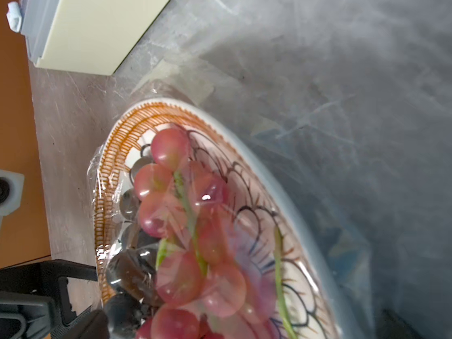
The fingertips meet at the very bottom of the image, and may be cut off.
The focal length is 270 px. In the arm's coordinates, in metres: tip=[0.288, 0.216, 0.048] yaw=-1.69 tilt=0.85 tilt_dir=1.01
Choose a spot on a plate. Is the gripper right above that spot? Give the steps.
Plate: at (322, 318)
Where the gripper would land: (304, 283)
Error right in the image: about 0.031 m
Error up in the image: about 0.019 m (as if seen from straight overhead; perspective puts the point's pixel below the landing spot)
Image right, in the arm's axes = (cos(yaw), sin(yaw)) = (cos(-1.69), sin(-1.69)) = (-0.119, -0.993)
Image up, in the arm's axes = (-sin(yaw), cos(yaw)) = (0.993, -0.119)
Move = error right * image right + error up * image up = 0.031 * (-0.119, -0.993) + 0.019 * (0.993, -0.119) = (0.015, -0.033) m
Goal = tip + move = (0.288, 0.216) + (0.015, -0.033) = (0.303, 0.183) m
Length of the move = sqrt(0.015^2 + (-0.033)^2) = 0.036 m
Lined up (within 0.02 m)? 0.036 >= 0.02, so no
